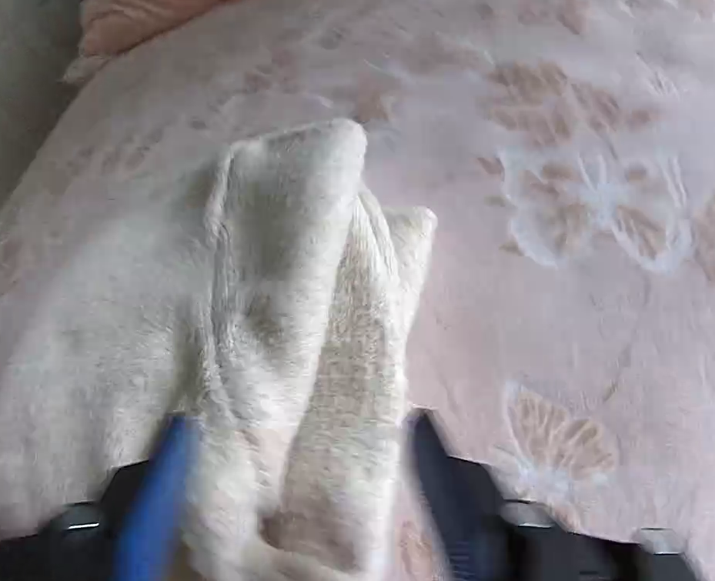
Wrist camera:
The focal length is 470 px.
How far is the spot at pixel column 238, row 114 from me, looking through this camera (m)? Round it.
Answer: About 0.39 m
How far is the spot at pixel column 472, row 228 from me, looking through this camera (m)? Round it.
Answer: About 0.22 m
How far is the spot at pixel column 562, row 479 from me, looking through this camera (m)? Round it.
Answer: About 0.14 m
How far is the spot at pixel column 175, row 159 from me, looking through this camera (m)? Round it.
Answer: About 0.39 m
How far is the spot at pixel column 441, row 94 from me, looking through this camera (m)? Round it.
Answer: About 0.29 m
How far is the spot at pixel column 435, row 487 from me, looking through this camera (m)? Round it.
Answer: About 0.09 m
